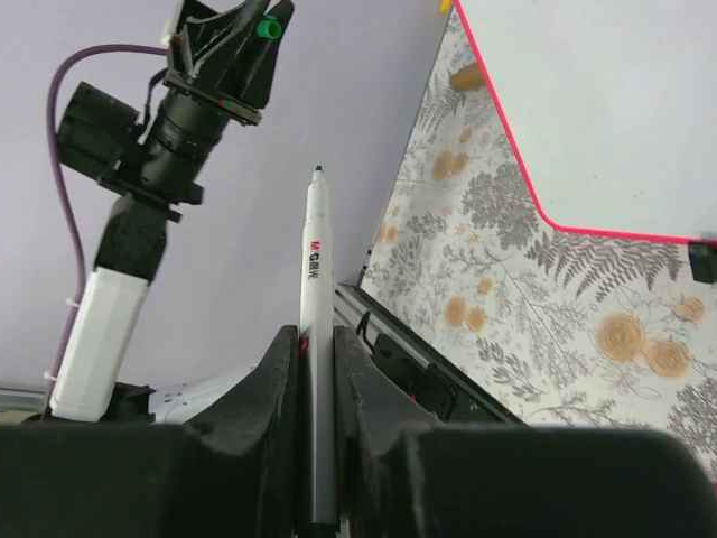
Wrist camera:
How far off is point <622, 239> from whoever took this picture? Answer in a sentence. I'd say 431 mm.
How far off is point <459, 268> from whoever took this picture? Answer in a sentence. I'd say 616 mm.
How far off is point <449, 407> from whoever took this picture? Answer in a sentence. I'd say 566 mm.
